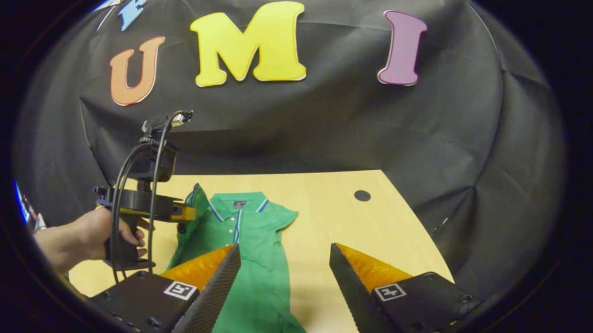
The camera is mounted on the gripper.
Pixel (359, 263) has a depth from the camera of 4.2 in.
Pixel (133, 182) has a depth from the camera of 21.0 in.
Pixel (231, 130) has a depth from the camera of 22.6 in.
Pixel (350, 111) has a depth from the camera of 21.3 in.
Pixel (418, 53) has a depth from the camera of 14.6 in.
